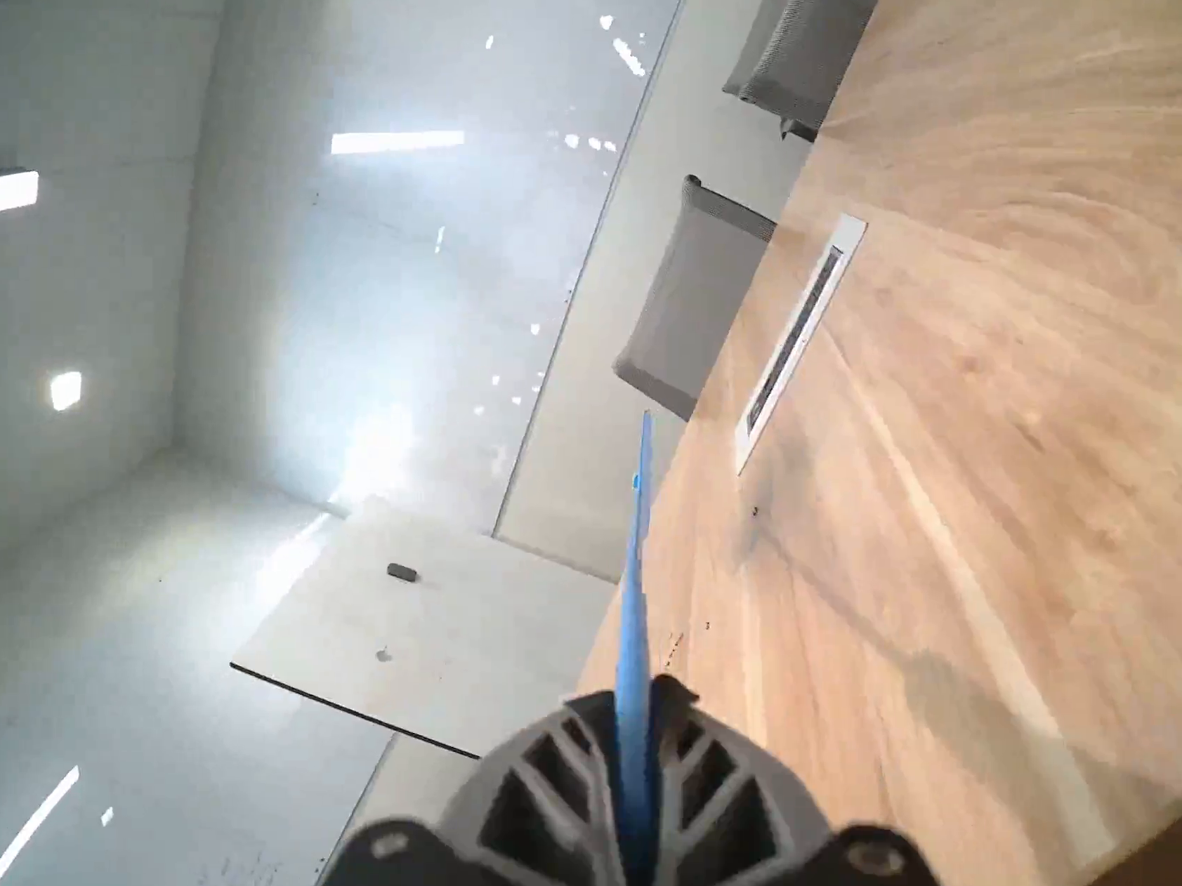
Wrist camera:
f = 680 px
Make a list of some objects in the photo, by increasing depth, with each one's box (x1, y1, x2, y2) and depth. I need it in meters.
1. gray chair: [614, 176, 775, 419]; 1.273 m
2. whiteboard: [232, 498, 613, 758]; 2.783 m

